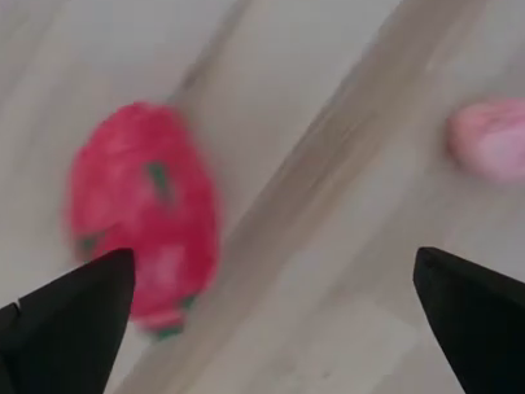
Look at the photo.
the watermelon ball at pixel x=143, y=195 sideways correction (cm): left by 3.7
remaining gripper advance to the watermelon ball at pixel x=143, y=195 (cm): 1.2
